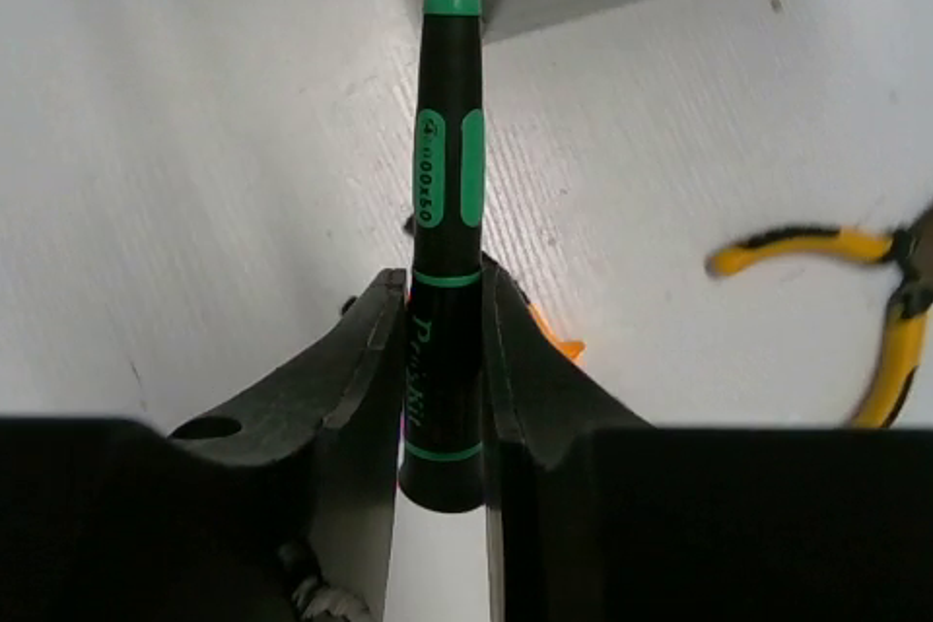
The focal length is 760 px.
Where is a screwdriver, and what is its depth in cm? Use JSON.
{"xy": [442, 471], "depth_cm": 14.1}
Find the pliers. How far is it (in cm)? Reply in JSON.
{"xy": [912, 247], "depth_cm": 34.6}
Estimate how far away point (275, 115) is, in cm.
31.6
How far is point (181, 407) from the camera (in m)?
0.30
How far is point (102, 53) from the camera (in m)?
0.31
